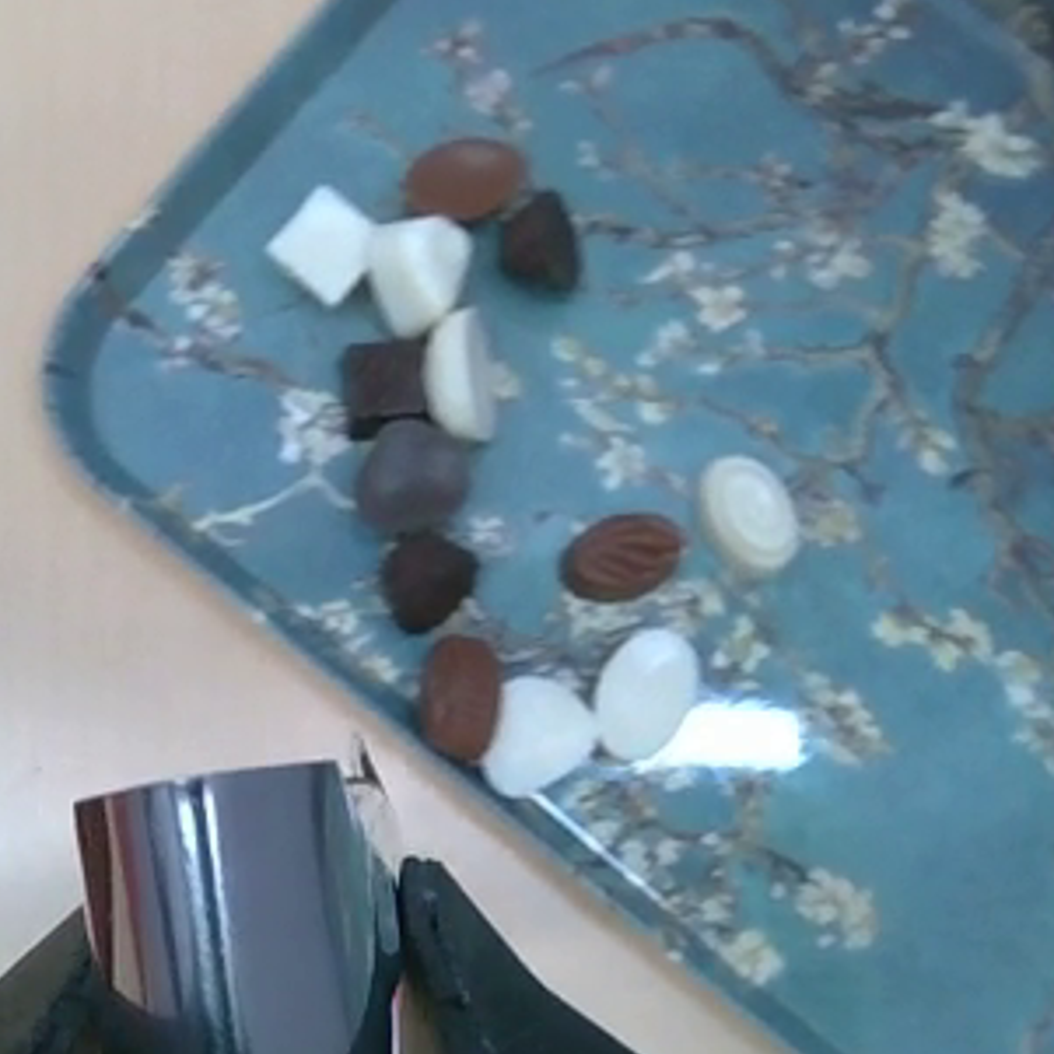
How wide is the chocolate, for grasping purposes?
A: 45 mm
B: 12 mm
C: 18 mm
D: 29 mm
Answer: D
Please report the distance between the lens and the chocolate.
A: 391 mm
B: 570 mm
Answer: A
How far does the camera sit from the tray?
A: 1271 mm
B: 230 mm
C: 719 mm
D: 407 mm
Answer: D
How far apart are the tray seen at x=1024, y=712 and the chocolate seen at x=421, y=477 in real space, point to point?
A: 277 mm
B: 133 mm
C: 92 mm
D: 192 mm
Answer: D
